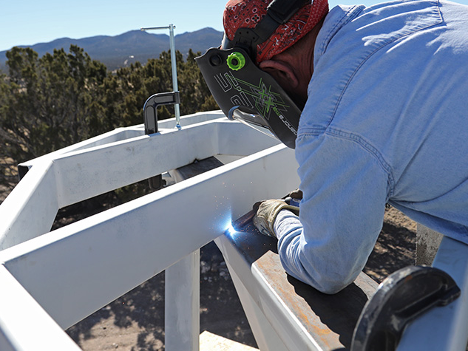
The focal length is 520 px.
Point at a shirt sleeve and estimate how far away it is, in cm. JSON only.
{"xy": [333, 212], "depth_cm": 90.3}
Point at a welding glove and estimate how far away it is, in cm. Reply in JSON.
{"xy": [270, 215], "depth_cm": 131.5}
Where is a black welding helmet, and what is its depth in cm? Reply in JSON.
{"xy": [245, 58], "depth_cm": 118.6}
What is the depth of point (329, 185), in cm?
89.8
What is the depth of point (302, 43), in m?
1.158
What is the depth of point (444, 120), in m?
0.866
